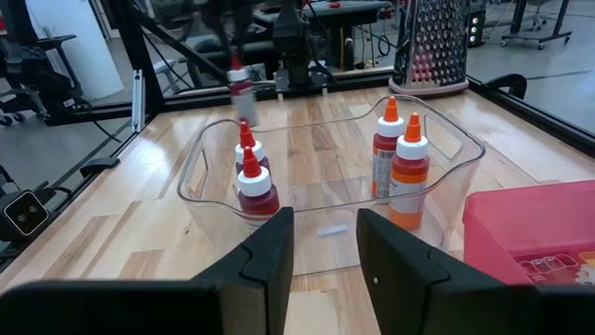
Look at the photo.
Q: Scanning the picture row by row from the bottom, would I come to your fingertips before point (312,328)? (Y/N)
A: N.
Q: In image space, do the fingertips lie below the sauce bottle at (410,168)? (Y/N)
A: Y.
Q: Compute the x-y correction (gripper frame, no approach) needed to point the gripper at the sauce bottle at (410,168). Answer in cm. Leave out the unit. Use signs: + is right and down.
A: [+9.3, +4.2]
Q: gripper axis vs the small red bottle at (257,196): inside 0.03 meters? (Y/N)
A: N.
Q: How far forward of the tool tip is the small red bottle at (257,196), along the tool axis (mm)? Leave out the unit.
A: 135
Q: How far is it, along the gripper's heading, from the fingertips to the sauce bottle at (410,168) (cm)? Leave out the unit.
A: 16.5
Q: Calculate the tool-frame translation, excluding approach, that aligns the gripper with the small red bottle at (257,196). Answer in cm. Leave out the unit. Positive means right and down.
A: [-4.5, +5.6]
